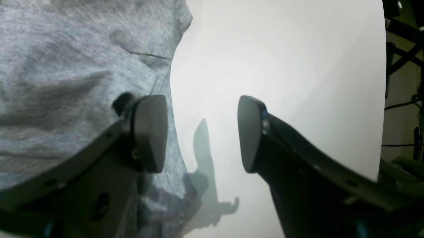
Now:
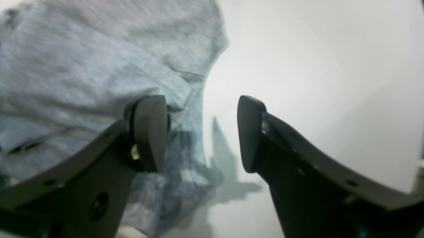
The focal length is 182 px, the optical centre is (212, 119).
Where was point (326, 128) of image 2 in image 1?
[302, 105]
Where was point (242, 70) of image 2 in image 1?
[211, 50]
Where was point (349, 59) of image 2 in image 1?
[311, 34]
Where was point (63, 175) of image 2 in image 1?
on the gripper
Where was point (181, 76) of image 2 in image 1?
[140, 59]
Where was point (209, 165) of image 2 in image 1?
[191, 171]
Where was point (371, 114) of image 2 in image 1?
[336, 86]
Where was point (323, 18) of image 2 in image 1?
out of view
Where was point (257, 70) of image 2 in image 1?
[227, 49]
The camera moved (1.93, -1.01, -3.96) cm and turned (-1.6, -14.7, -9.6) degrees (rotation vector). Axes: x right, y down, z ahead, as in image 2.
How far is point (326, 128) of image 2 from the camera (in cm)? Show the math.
Same point in image 1: (302, 105)
Lens distortion: small
With the camera's turn undone = (302, 105) rotated by (1.6, 14.7, 9.6) degrees = (372, 119)
Shift in x = 372 − 326 = 46 px
Pixels from centre = 372 − 212 = 160 px
Depth = (focal length × move right − pixels from centre × move ahead) / shift = (182 × 1.93 − 160 × (-3.96)) / 46 = (351.26 − (-633.6)) / 46 = 984.86 / 46 = 21.4 cm
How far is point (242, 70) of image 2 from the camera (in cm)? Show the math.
Same point in image 1: (211, 50)
Lens distortion: small
With the camera's turn undone = (211, 50) rotated by (1.6, 14.7, 9.6) degrees = (272, 46)
Shift in x = 272 − 242 = 30 px
Pixels from centre = 272 − 212 = 60 px
Depth = (focal length × move right − pixels from centre × move ahead) / shift = (182 × 1.93 − 60 × (-3.96)) / 30 = (351.26 − (-237.6)) / 30 = 588.86 / 30 = 19.6 cm
